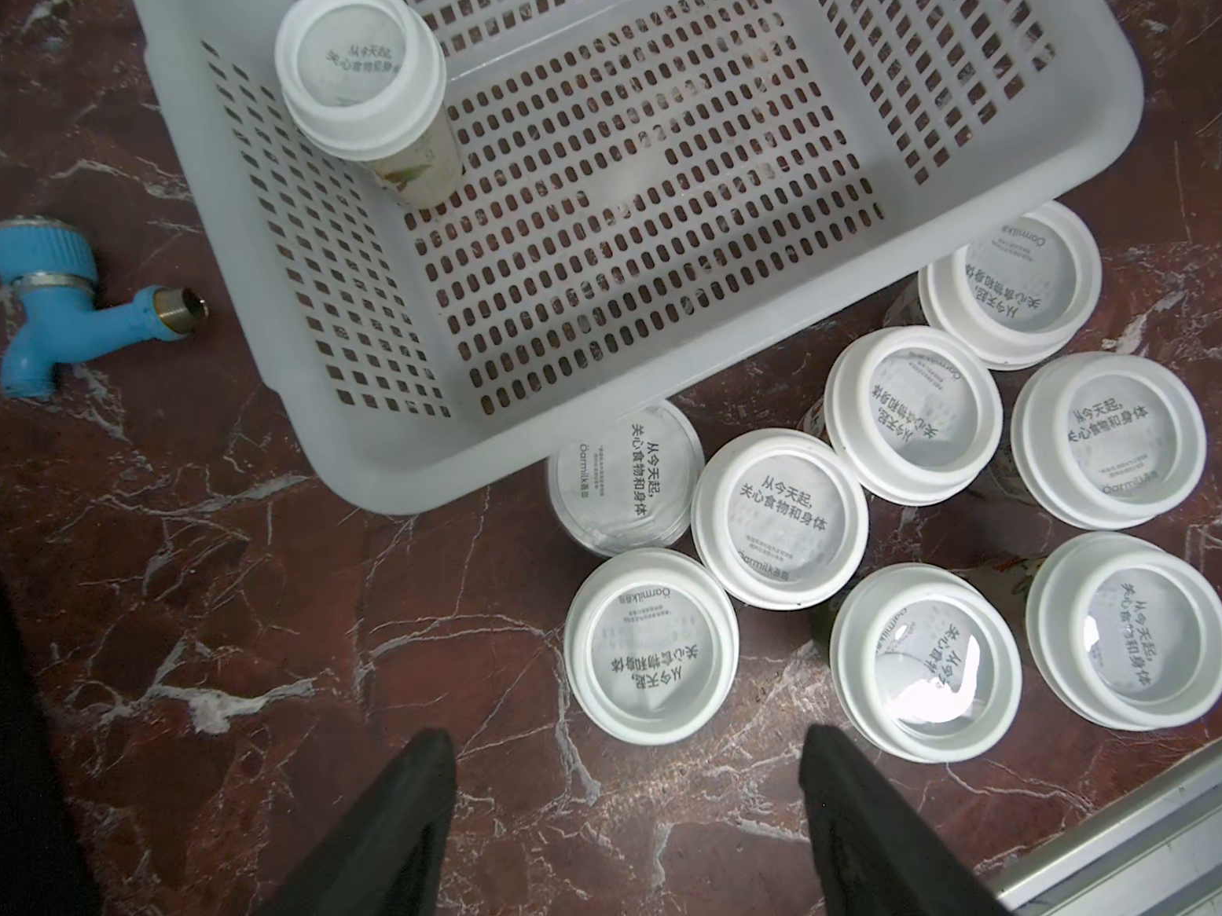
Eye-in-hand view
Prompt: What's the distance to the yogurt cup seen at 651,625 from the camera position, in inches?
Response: roughly 9 inches

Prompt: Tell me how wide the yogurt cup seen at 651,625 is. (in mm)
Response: roughly 68 millimeters

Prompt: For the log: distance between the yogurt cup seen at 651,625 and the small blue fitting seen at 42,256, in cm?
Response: roughly 36 centimeters

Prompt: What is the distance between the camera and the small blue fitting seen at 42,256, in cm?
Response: roughly 27 centimeters

